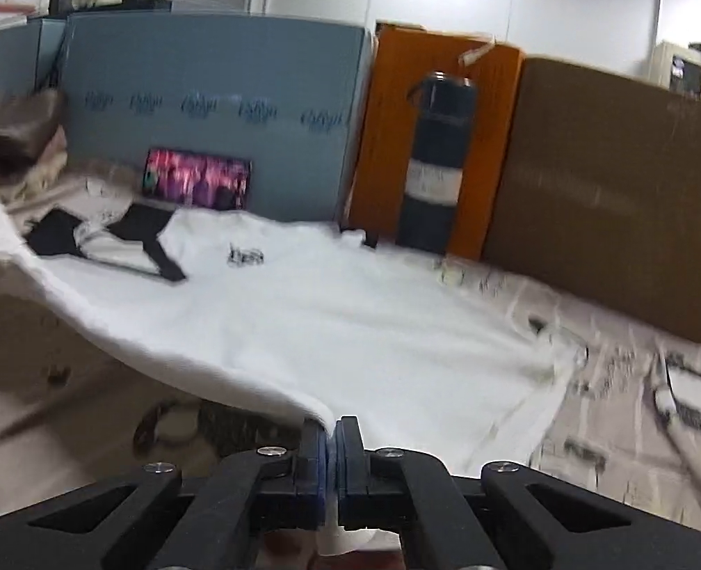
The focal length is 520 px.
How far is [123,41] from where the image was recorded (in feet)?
2.143

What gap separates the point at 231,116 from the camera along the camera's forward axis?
0.668 m

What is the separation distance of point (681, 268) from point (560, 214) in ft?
0.553

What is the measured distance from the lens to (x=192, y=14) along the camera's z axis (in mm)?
629

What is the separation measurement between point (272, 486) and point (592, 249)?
600 millimetres

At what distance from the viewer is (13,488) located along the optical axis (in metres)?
0.189

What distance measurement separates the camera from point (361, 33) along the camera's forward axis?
60.9 cm

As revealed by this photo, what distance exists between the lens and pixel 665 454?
11.76 inches

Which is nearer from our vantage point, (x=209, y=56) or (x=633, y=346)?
(x=633, y=346)

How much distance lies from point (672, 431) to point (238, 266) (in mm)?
389

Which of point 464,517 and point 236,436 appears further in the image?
point 236,436

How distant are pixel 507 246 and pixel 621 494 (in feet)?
1.423

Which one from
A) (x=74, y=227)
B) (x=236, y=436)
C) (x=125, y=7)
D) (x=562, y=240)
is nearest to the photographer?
(x=236, y=436)

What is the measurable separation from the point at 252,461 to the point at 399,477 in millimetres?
28

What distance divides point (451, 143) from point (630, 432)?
1.229 ft

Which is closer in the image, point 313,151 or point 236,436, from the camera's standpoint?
point 236,436

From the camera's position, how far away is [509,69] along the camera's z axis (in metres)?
0.583

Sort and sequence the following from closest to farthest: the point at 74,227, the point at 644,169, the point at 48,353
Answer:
the point at 48,353 < the point at 74,227 < the point at 644,169

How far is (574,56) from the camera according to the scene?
345.1 cm

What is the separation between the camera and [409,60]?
64.1 centimetres

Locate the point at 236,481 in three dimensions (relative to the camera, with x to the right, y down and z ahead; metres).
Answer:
(-0.019, 0.033, 0.082)

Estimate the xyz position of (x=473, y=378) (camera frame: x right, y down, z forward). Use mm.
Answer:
(86, 64, 351)

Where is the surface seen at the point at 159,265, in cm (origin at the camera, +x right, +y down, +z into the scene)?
(-17.0, -1.8, 44.2)
